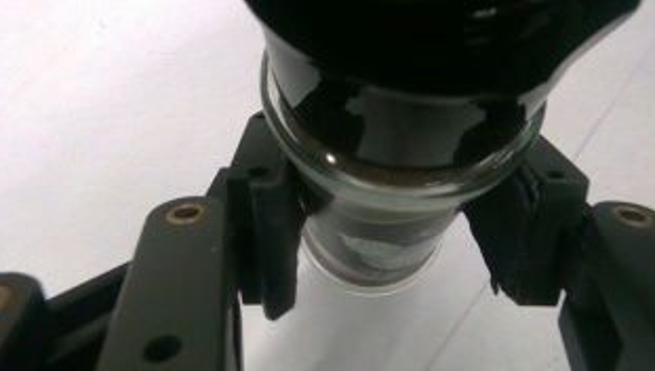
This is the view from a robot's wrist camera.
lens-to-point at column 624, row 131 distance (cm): 19.0
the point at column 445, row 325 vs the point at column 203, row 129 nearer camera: point at column 445, row 325
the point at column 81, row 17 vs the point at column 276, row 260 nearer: point at column 276, row 260
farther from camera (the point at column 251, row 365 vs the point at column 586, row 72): point at column 586, row 72
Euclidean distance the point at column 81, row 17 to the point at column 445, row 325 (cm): 19.9
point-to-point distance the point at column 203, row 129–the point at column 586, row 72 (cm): 17.1
